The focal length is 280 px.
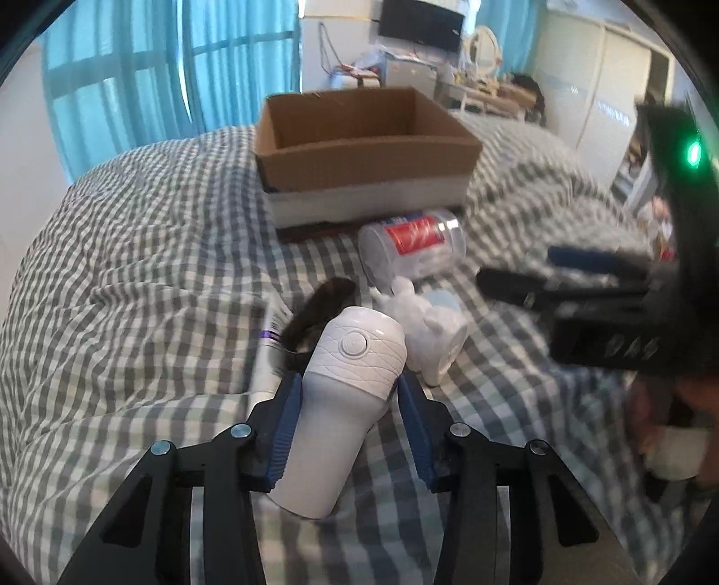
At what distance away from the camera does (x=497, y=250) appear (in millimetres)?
262

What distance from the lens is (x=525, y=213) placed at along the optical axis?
0.876 feet

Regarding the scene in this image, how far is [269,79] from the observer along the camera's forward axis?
5.194ft

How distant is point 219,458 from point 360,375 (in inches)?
2.56

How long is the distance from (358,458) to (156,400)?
152mm

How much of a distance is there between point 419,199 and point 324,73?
2194 millimetres

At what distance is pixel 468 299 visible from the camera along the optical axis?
236mm

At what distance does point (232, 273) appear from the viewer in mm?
250

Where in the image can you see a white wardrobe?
(597,90)

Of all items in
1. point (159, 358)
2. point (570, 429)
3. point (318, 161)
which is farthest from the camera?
point (318, 161)

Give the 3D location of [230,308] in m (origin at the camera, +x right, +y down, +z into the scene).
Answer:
(-0.095, 0.000, 0.211)

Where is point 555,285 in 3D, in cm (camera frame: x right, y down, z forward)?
(8.5, -1.0, 9.0)

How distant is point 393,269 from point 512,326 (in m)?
0.108

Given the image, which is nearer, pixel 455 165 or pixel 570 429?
pixel 570 429

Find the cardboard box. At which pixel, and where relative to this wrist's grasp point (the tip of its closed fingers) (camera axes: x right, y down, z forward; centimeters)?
[364, 152], offset (1.4, -16.7, 7.9)

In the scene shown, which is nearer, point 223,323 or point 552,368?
point 552,368

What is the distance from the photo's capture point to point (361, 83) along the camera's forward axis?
1399 mm

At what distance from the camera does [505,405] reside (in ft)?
0.436

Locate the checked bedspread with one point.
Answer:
(134, 279)

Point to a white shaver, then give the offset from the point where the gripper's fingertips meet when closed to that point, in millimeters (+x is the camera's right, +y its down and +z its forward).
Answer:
(341, 405), offset (-2, 4, -23)

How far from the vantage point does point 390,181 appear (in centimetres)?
24.2
